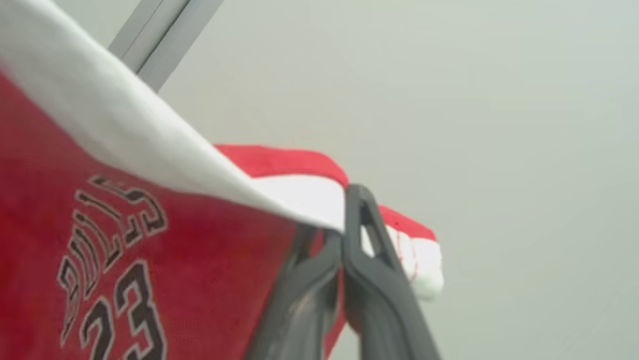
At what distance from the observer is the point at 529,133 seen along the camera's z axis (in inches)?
19.46

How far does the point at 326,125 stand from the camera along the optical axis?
0.494m

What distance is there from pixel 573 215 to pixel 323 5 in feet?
1.227

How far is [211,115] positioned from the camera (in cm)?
49.3

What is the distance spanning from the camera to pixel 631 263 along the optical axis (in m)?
0.509

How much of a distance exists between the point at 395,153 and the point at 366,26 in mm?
143

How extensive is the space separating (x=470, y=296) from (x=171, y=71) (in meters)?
0.422

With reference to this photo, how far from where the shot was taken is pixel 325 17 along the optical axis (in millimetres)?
482

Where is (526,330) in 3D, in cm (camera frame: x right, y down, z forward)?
(24.7, 17.9, 52.0)

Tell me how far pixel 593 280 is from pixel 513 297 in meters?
0.100

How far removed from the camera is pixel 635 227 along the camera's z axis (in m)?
0.504

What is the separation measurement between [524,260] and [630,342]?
176 mm

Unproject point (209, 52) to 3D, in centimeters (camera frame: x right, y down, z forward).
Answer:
(-11.9, -13.8, 48.5)

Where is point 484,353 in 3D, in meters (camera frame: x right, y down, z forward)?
(0.197, 0.207, 0.524)

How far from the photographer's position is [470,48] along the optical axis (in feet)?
1.592

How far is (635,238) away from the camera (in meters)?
0.506

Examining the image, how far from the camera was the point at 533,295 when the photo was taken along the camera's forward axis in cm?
51.5

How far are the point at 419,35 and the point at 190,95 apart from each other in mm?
259
